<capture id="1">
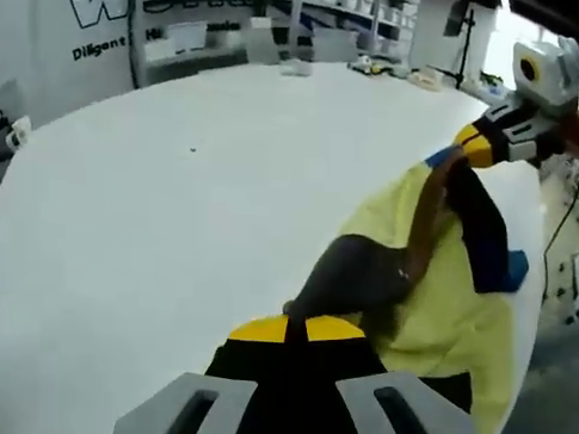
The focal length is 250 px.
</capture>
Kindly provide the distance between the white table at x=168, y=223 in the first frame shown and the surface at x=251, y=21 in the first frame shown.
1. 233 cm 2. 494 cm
1
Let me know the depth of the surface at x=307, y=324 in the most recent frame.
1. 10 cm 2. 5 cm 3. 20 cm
1
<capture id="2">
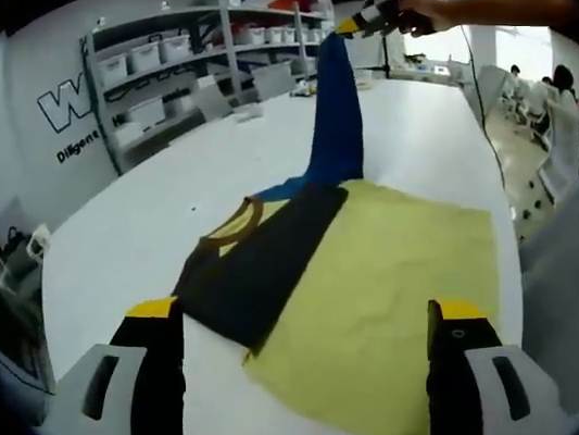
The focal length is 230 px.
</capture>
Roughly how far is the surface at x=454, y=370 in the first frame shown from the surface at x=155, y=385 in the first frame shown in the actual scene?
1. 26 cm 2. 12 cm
1
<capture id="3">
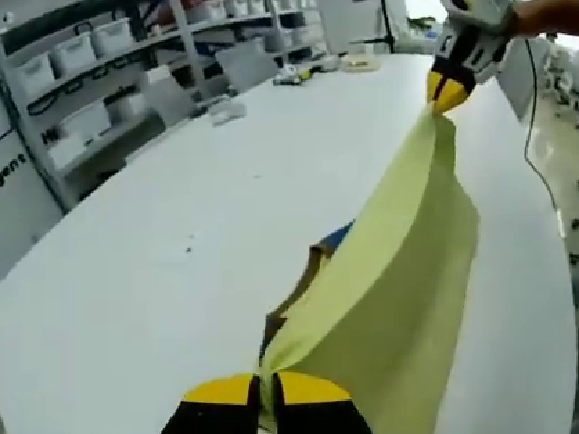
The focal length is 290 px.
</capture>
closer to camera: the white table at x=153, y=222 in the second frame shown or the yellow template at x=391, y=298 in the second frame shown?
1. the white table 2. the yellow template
2
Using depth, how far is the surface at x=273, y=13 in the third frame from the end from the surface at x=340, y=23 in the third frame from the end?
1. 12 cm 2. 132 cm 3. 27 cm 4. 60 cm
2
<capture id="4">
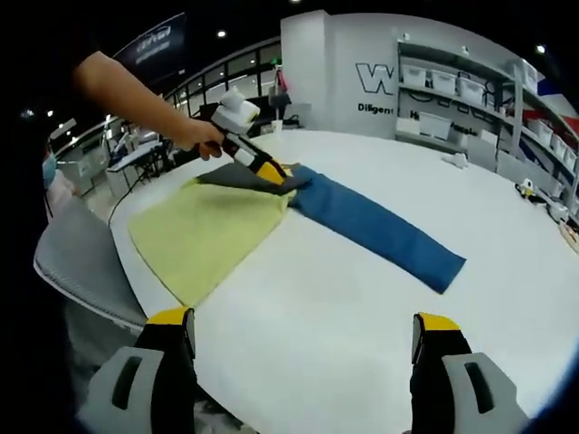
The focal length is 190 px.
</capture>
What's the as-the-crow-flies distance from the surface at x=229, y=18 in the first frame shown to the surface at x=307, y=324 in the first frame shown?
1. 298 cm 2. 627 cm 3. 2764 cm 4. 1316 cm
1
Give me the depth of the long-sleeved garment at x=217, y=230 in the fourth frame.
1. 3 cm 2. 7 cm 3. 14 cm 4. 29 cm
4
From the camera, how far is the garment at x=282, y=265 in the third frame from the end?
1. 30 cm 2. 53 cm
1
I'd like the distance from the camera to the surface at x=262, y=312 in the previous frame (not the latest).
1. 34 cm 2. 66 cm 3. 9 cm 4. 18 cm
1
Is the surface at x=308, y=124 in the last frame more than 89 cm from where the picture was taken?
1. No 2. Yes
2
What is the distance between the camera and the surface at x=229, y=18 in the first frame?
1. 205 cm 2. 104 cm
1
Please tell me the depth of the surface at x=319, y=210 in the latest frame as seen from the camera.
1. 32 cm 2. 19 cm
1
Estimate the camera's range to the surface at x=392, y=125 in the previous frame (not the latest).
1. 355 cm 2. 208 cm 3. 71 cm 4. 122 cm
3
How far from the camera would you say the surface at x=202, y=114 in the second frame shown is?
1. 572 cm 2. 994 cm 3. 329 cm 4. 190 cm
4
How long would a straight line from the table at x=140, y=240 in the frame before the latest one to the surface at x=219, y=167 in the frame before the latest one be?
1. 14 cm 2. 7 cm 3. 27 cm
3
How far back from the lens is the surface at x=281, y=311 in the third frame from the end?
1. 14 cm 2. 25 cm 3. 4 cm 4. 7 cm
2
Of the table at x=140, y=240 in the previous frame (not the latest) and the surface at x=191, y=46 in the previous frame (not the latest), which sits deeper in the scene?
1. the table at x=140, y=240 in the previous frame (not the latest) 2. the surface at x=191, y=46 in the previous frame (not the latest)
2
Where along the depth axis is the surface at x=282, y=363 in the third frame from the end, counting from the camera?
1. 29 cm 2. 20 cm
2
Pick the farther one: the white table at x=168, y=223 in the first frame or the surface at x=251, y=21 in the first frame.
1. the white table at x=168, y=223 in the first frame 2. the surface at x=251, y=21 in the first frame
2
